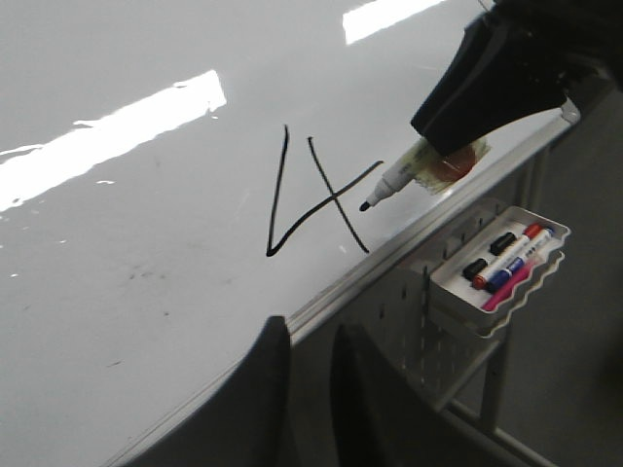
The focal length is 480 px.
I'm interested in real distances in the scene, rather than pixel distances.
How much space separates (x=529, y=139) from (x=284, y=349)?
1.671 ft

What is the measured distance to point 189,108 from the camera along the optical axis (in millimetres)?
378

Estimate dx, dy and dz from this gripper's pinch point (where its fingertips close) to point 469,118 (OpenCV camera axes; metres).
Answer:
(0.089, -0.087, 0.154)

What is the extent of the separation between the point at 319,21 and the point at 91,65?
214 mm

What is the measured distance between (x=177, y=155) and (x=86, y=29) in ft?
0.384

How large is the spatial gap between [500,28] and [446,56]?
0.268m

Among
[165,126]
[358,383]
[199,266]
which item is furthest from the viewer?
[165,126]

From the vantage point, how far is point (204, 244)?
0.345 m

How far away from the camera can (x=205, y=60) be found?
399mm

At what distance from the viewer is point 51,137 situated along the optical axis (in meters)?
0.329

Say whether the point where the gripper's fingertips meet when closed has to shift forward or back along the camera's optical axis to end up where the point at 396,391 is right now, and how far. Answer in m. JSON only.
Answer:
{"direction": "back", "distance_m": 0.036}

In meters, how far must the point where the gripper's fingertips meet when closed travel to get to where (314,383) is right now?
0.381

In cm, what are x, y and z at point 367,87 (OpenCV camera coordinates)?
(5.3, -12.2, 46.1)

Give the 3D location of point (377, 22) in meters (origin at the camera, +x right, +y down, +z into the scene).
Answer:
(0.067, -0.196, 0.495)

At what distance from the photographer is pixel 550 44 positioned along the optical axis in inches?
9.61

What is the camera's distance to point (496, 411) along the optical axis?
3.344 feet

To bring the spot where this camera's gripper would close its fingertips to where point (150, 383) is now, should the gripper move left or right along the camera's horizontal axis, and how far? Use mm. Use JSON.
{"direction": "left", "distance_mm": 101}

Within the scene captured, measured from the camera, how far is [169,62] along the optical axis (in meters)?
0.384

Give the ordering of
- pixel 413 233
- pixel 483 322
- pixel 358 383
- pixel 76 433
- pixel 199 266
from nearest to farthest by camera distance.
pixel 358 383 < pixel 76 433 < pixel 199 266 < pixel 413 233 < pixel 483 322

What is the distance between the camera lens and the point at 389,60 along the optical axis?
48.5 cm

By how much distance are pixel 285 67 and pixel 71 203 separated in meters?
0.214

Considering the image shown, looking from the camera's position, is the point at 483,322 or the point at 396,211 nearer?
the point at 396,211

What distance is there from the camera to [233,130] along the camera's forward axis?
387 millimetres

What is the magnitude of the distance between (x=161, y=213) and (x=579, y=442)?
1.145 metres

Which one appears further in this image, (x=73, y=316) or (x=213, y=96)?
(x=213, y=96)

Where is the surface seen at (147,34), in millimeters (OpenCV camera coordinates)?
(-131, -143, 384)

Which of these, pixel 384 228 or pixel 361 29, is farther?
pixel 361 29
